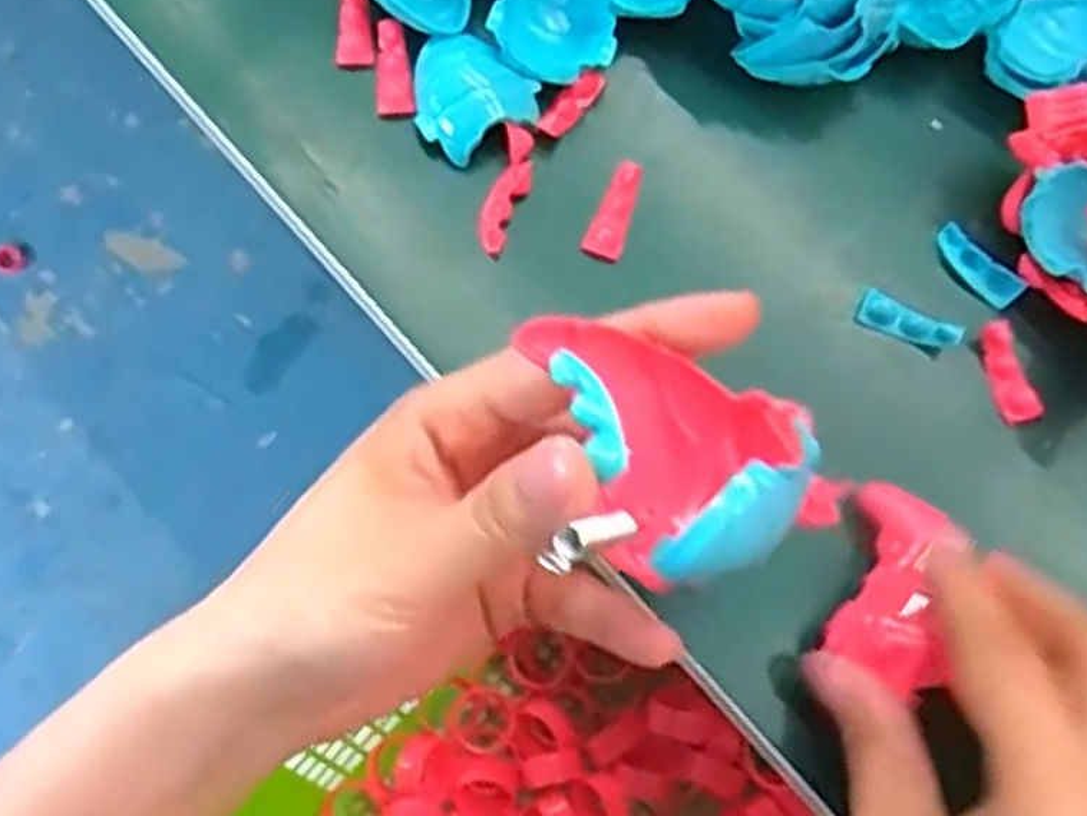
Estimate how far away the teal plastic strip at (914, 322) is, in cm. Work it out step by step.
Opposite edges: (858, 301), (958, 345)
Real size ~ 3.3 cm
Apparent size = sqrt((958 - 858)**2 + (345 - 301)**2) = 109 px
Focal length ~ 1080 px
Distance from the camera = focal length * real size / apparent size = 1080 * 3.3 / 109 = 32.7 cm
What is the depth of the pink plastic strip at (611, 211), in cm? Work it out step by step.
Opposite edges: (639, 164), (596, 259)
Real size ~ 3.2 cm
Apparent size = sqrt((639 - 596)**2 + (259 - 164)**2) = 104 px
Distance from the camera = focal length * real size / apparent size = 1080 * 3.2 / 104 = 33.2 cm
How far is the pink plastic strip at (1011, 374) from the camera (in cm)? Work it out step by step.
Opposite edges: (984, 324), (1026, 423)
Real size ~ 3.2 cm
Apparent size = sqrt((1026 - 984)**2 + (423 - 324)**2) = 108 px
Distance from the camera = focal length * real size / apparent size = 1080 * 3.2 / 108 = 32.0 cm
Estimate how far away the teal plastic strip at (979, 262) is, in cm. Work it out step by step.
Opposite edges: (936, 234), (1015, 301)
Real size ~ 3.1 cm
Apparent size = sqrt((1015 - 936)**2 + (301 - 234)**2) = 104 px
Distance from the camera = focal length * real size / apparent size = 1080 * 3.1 / 104 = 32.2 cm
